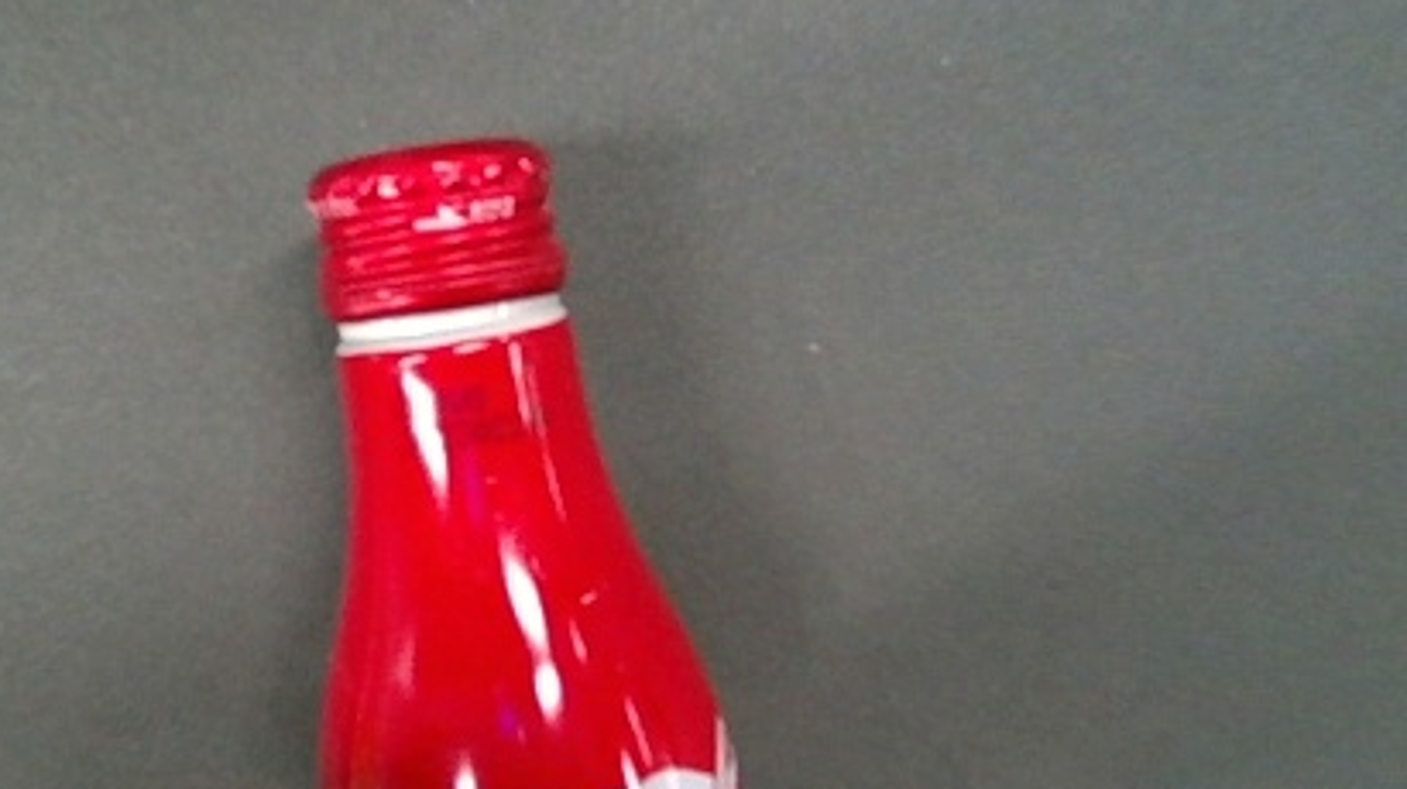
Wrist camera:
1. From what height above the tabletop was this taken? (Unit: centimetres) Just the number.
17.8
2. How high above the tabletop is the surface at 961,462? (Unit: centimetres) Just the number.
0.0
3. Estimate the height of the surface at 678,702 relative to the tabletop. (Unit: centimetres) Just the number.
4.0
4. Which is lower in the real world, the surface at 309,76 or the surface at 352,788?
surface at 309,76
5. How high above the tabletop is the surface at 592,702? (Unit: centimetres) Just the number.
4.6
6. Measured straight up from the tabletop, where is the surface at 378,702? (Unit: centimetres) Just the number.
4.1
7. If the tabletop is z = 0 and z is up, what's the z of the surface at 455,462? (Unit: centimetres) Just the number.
4.0
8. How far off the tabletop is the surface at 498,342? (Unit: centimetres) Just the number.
3.9
